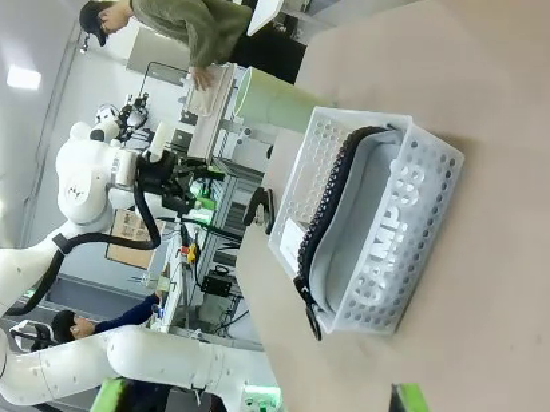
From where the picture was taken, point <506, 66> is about 0.403 m away.
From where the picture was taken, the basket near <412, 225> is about 0.433 m away.
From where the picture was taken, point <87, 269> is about 4.138 m away.
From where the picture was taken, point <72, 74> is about 4.534 m away.
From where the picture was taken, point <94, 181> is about 0.912 m away.
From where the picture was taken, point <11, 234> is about 4.218 m away.
